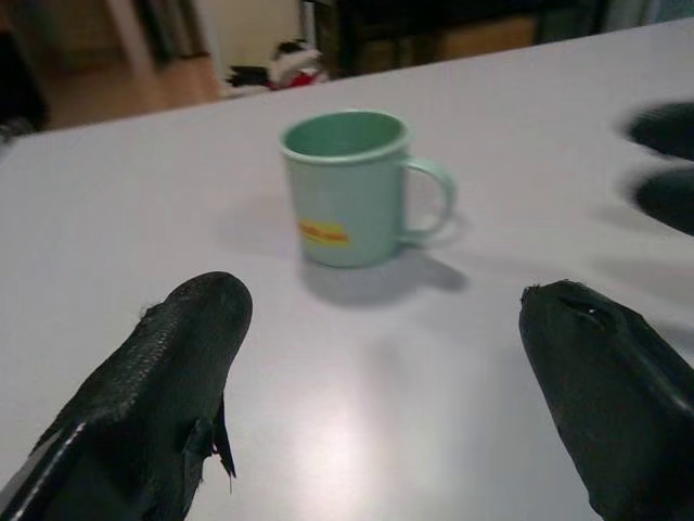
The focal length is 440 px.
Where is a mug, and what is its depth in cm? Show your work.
Position in the image: (360, 219)
Endpoints: (293, 201), (444, 168)
Size in pixels = sqrt((444 - 293)^2 + (201 - 168)^2) = 155 px
True size: about 9.3 cm
Depth = focal length * true size / size in pixels = 440 * 9.3 / 155 = 26.4 cm
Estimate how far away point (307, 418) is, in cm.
21.4
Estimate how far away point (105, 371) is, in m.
0.065
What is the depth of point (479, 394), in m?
0.215
